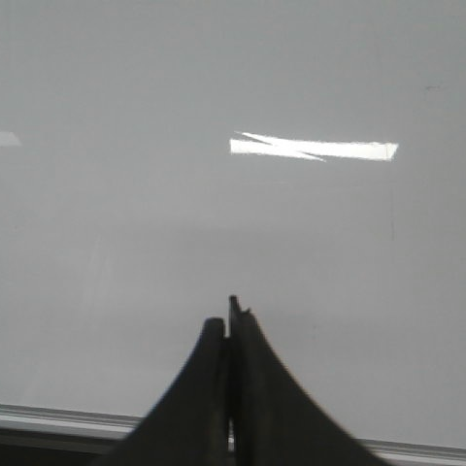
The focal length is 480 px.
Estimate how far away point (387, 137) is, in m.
0.318
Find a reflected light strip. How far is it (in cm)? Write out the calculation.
Position in the image: (263, 145)
Opposite edges: (230, 142), (394, 154)
Span in the image = √((394 - 230)² + (154 - 142)²) = 164 px
Actual span ≈ 10.9 cm
Distance from the camera = focal length · actual span / span in the image = 480 · 10.9 / 164 = 31.9 cm
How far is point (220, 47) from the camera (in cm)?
32.7
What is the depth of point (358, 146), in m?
0.320
